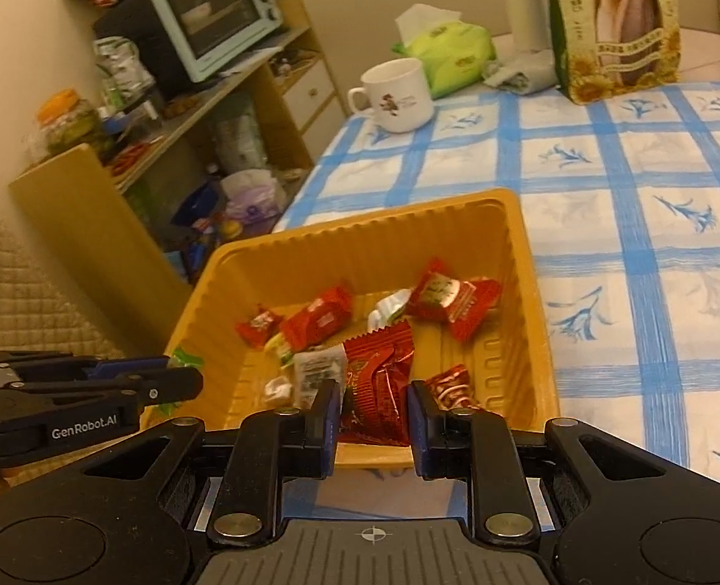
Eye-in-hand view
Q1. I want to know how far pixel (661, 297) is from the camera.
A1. About 29.5 centimeters

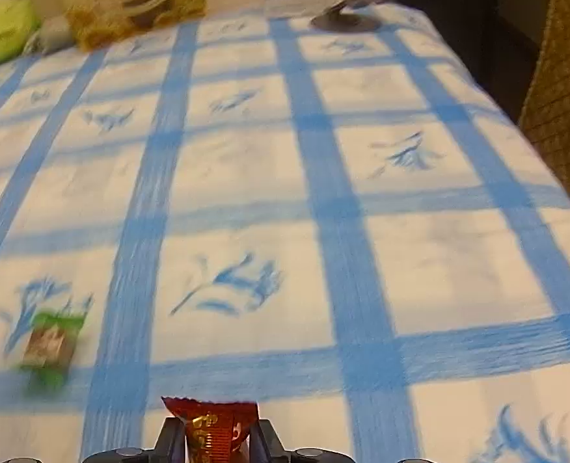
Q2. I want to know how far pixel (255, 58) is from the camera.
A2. About 50.0 centimeters

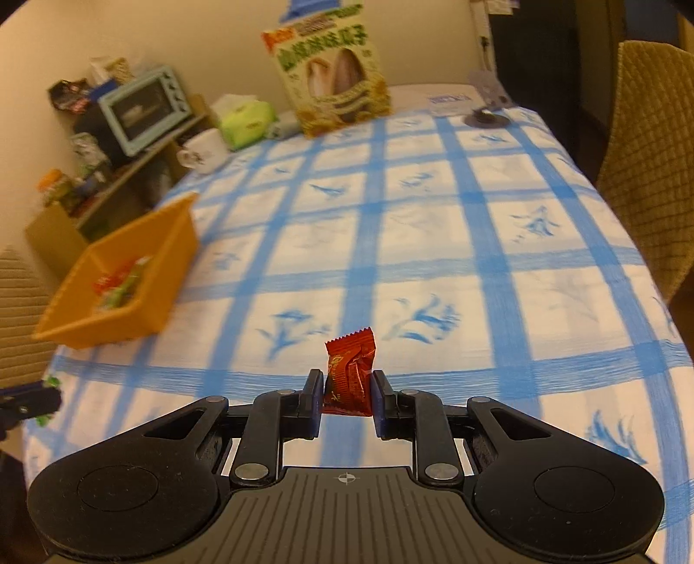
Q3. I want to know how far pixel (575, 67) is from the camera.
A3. About 59.6 centimeters

